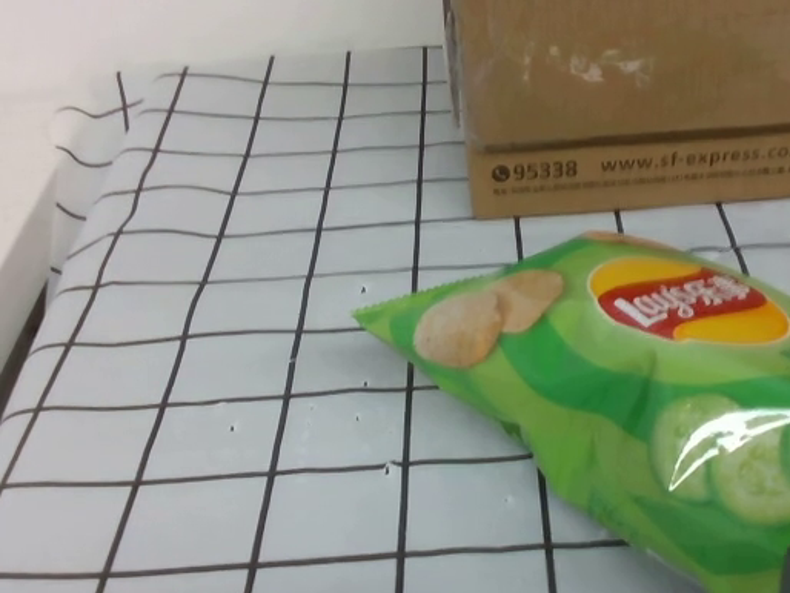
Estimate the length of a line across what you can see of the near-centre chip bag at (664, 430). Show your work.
True size ≈ 8.8 cm
Endpoints: (600, 522), (765, 286)
Size in the image = √((765 - 600)² + (522 - 286)²) = 288 px
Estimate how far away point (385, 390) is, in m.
0.376
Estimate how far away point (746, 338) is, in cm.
26.4
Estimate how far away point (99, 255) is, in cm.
46.3
